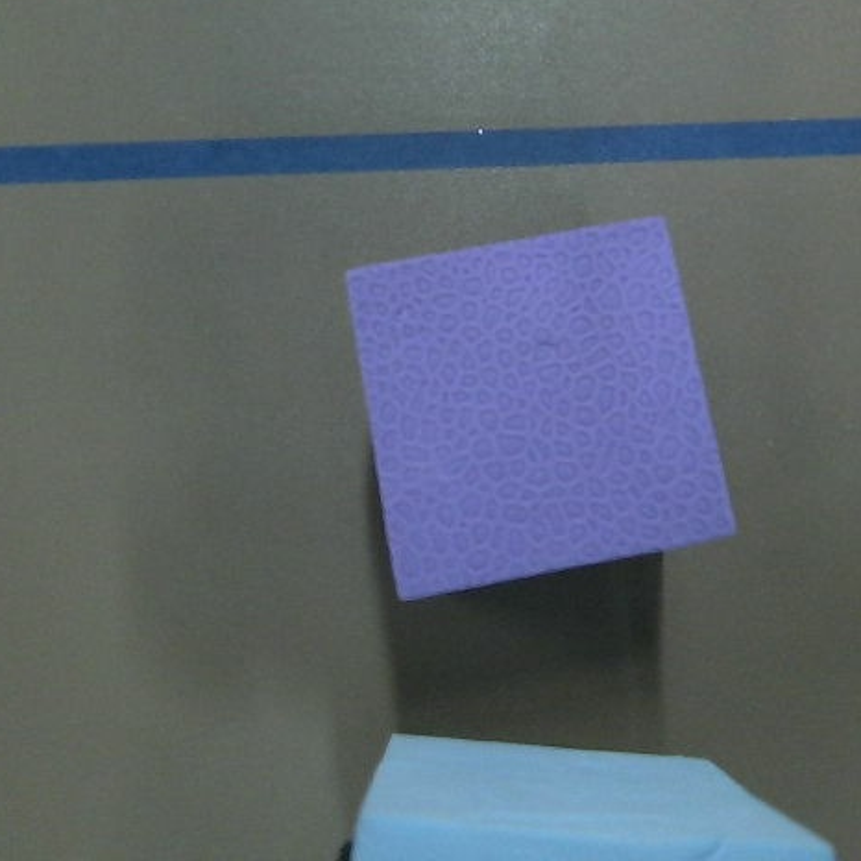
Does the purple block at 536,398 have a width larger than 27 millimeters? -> Yes.
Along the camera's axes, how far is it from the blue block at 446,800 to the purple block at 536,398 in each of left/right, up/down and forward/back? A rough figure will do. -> 15 millimeters to the right; 60 millimeters up; 27 millimeters forward.
